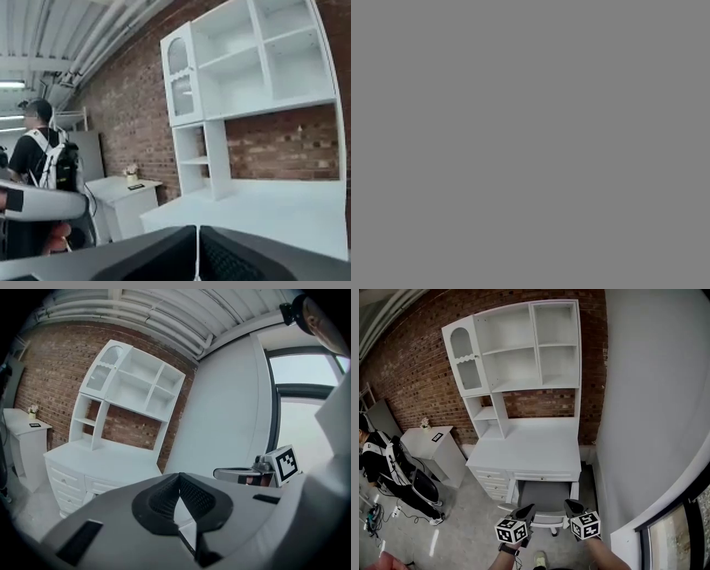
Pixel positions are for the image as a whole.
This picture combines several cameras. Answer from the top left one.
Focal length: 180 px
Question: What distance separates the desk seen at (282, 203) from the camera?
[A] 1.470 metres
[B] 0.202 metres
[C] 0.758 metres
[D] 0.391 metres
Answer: C

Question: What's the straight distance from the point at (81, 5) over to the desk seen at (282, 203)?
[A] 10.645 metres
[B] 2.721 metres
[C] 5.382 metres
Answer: B

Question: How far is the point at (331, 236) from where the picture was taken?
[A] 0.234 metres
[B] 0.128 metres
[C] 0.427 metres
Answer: C

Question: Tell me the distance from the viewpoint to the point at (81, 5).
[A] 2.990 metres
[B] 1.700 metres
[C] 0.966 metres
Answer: B

